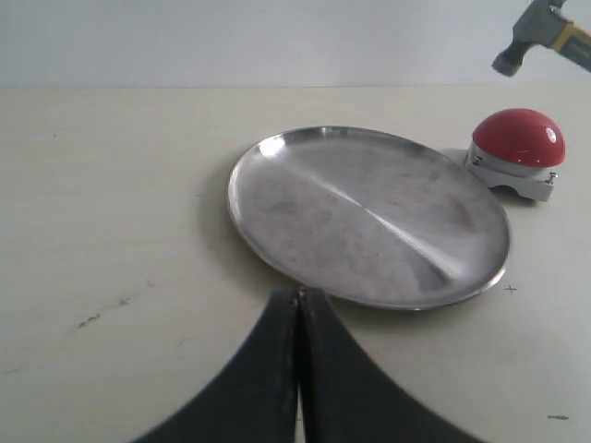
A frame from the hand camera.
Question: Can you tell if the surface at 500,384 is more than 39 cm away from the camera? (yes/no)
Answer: No.

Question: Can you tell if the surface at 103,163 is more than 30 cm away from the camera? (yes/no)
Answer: Yes.

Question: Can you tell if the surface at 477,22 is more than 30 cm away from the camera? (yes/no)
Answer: Yes.

